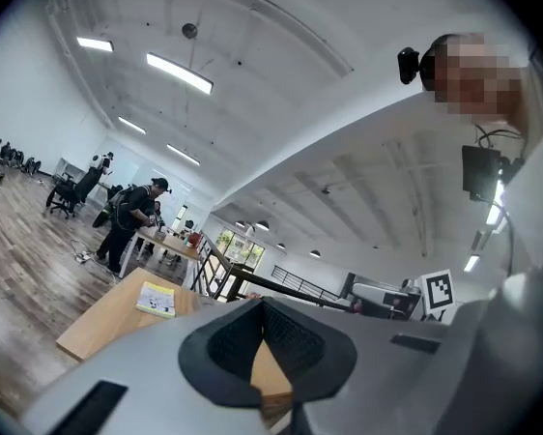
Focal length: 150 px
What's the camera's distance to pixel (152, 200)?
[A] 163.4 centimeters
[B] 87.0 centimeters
[A]
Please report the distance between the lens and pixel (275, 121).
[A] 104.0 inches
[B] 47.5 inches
[A]
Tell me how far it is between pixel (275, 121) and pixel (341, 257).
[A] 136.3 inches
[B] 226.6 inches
[B]
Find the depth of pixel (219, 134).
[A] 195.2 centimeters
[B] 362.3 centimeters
[B]
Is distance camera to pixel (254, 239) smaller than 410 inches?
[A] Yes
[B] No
[A]
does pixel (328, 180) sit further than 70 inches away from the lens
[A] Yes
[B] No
[A]
